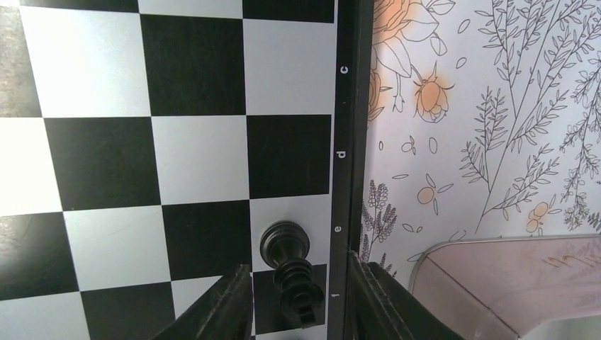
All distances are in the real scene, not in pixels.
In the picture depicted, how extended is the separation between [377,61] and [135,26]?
3.63 inches

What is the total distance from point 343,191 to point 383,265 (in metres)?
0.060

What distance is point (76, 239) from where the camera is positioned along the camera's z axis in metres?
0.106

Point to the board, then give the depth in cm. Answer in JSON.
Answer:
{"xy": [177, 149], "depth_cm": 10.6}

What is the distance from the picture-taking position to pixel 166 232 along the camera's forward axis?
113 millimetres

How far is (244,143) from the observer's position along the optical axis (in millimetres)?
111

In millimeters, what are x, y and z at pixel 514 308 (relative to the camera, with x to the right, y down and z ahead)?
(83, 53, 118)

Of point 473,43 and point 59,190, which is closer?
point 59,190

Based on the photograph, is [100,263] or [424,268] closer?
[100,263]

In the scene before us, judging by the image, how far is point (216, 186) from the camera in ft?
0.369

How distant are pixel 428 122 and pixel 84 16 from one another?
0.452 ft

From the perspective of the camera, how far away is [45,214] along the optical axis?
10.2cm

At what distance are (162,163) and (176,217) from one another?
0.068 feet

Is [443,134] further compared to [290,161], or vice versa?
[443,134]

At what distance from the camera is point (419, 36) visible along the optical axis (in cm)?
13.2

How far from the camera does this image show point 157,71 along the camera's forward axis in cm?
9.9

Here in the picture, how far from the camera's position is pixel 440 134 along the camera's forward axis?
14.6 centimetres

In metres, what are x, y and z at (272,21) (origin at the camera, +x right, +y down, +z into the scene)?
(-0.010, -0.051, 0.102)
